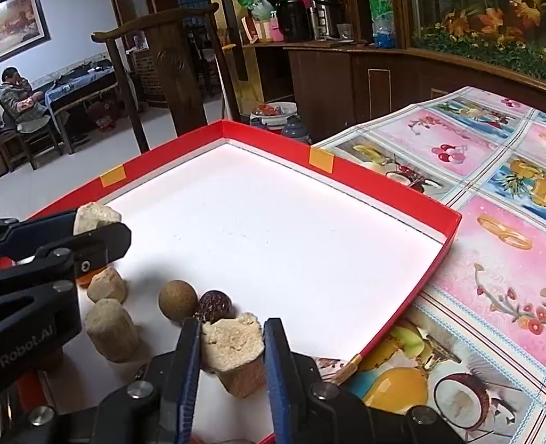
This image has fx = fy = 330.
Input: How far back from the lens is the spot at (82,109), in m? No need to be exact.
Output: Its depth is about 3.26 m.
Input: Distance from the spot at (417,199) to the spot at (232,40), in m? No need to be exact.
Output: Just about 2.13 m.
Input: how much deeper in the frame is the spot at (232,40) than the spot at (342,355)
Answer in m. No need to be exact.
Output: Estimated 1.79 m.
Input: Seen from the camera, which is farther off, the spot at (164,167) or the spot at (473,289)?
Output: The spot at (164,167) is further away.
